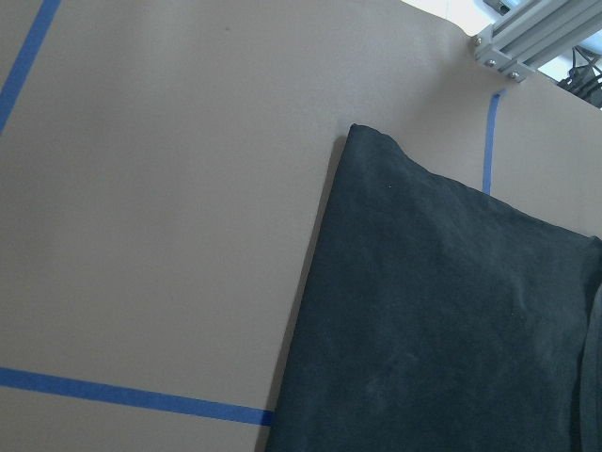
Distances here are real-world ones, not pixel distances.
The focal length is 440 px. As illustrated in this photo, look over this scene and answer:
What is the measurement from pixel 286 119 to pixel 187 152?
3.47 inches

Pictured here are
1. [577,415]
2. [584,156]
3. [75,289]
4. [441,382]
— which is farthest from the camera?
[584,156]

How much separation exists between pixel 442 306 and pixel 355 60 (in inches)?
9.18

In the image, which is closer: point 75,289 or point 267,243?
point 75,289

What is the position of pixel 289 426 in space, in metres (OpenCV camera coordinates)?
(-0.008, 0.135, 0.300)

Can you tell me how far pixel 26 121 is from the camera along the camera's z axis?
0.284m

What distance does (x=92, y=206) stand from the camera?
0.288 meters

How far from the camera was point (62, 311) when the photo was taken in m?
0.269

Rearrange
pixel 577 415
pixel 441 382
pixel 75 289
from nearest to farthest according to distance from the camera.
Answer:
pixel 75 289 < pixel 441 382 < pixel 577 415

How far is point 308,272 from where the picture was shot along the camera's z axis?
33.9cm

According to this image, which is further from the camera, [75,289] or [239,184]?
[239,184]

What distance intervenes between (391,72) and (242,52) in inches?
5.76

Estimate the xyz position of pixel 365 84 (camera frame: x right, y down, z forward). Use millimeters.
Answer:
(59, -132, 401)

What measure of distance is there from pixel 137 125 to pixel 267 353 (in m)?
0.187

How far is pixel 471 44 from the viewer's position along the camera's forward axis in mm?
463

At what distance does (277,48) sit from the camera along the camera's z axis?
372mm

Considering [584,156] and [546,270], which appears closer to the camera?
[546,270]

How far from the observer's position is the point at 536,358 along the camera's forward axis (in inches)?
15.73

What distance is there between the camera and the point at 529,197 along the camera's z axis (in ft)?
1.489

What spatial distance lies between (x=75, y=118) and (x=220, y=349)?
0.186m

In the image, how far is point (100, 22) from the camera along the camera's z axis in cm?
31.7

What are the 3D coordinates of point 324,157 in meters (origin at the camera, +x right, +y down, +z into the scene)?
(0.020, -0.060, 0.368)

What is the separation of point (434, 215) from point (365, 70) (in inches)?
5.81
